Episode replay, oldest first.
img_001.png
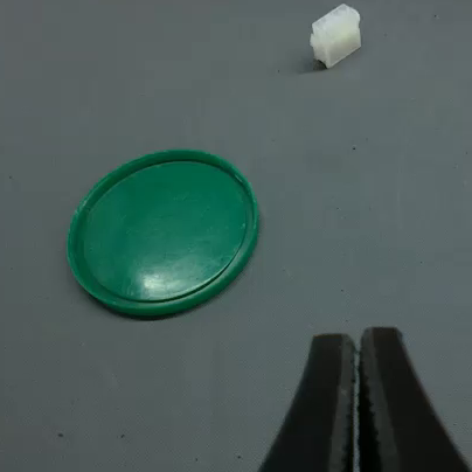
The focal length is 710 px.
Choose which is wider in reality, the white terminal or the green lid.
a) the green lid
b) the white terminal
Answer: a) the green lid
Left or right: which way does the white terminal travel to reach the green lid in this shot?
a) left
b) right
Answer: a) left
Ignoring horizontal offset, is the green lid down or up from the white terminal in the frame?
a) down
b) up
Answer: a) down
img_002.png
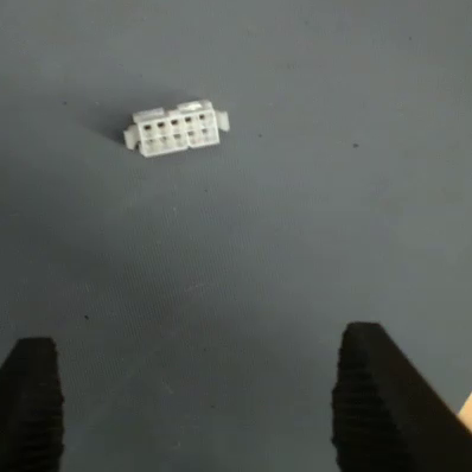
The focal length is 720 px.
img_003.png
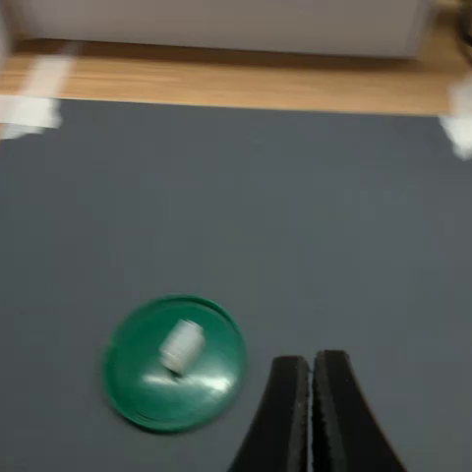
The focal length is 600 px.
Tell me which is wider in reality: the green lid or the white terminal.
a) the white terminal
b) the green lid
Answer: b) the green lid
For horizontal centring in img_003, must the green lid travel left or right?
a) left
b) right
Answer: b) right
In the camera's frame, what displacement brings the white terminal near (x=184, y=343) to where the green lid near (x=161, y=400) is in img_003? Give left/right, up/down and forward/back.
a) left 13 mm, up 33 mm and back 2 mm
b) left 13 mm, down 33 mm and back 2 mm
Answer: b) left 13 mm, down 33 mm and back 2 mm
